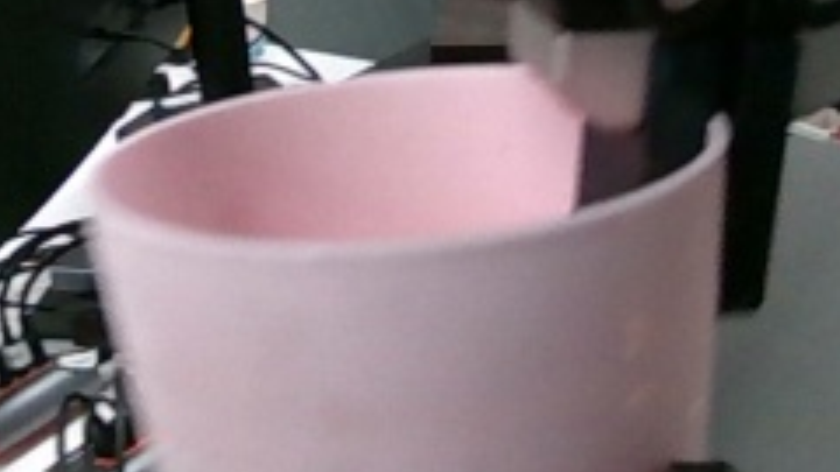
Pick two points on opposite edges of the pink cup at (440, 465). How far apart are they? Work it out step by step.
True size: about 5.7 cm
Edge pixels: (159, 465), (663, 465)
Size in the image = 663 - 159 = 504 px
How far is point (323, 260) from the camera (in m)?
0.134
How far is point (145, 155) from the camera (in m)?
0.184
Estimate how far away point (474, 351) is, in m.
0.137
